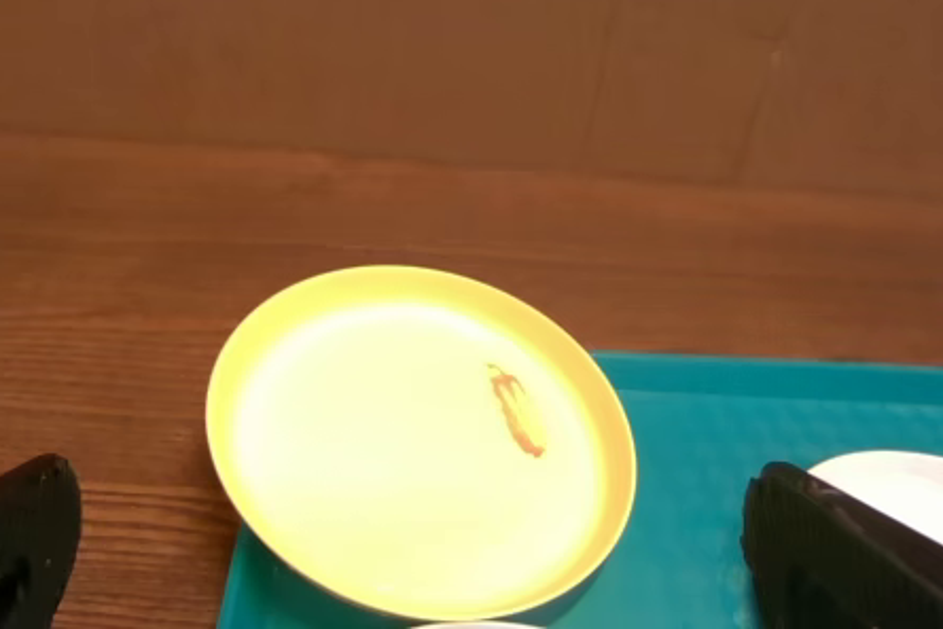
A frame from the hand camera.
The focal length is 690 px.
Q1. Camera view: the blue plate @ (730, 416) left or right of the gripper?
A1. right

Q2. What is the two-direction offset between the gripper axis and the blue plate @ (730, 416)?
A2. right: 6.5 in, down: 6.5 in

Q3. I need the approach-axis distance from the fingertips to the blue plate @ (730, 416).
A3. 8.4 in

